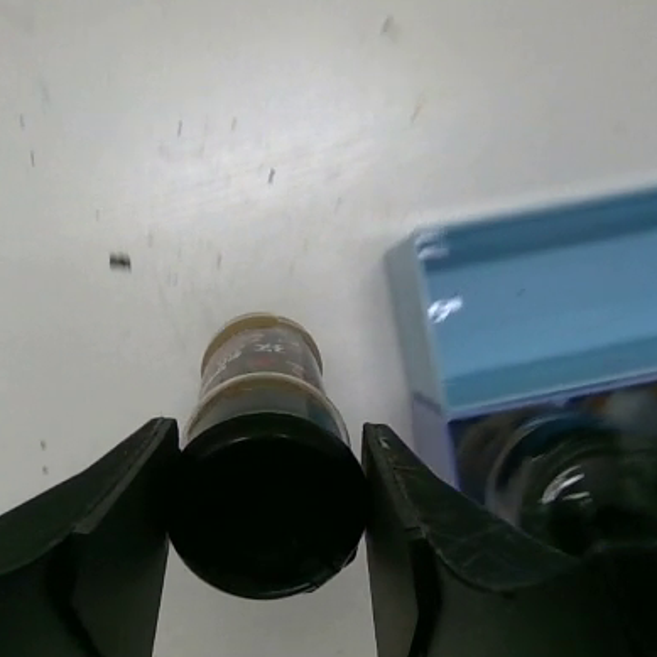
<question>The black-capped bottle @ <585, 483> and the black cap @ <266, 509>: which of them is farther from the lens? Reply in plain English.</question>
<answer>Measured from the camera, the farther of the black-capped bottle @ <585, 483> and the black cap @ <266, 509> is the black-capped bottle.</answer>
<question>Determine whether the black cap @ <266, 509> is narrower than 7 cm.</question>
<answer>yep</answer>
